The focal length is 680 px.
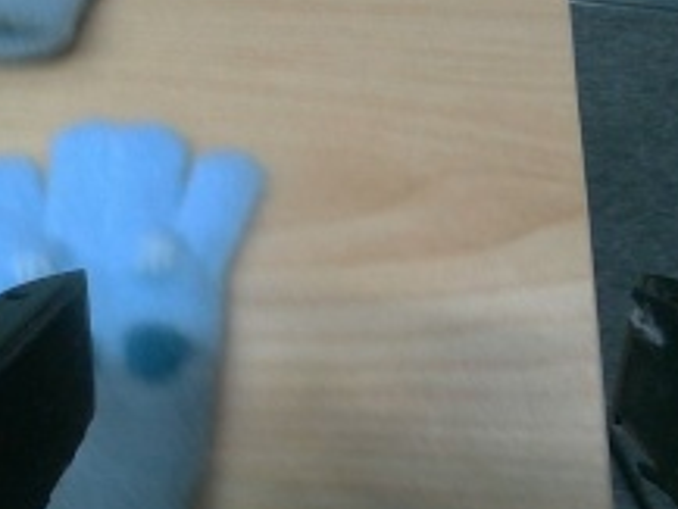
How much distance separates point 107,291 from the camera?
5.78 inches

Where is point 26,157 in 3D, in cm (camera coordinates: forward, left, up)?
(17.5, 8.3, 2.6)

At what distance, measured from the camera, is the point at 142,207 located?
6.35 inches

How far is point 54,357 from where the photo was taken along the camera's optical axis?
82 millimetres

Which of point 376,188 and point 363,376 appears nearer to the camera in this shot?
point 363,376

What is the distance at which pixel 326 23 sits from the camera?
21.3 centimetres

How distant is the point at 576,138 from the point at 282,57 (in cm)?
8.7

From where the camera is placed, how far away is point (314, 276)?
163 mm

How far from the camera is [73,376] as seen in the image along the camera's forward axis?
8.8 centimetres

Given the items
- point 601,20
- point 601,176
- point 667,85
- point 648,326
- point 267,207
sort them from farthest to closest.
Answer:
point 601,20, point 667,85, point 601,176, point 267,207, point 648,326

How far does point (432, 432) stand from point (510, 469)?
0.67 inches

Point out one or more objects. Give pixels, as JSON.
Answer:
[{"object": "blue glove", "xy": [98, 316]}]

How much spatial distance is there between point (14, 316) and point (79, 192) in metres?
0.09

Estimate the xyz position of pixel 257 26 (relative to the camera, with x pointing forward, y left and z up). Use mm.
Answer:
(212, 26, 71)

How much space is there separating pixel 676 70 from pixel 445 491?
1.16m

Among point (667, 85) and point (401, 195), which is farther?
point (667, 85)

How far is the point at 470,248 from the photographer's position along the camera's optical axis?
168mm

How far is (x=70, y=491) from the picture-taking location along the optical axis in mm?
119
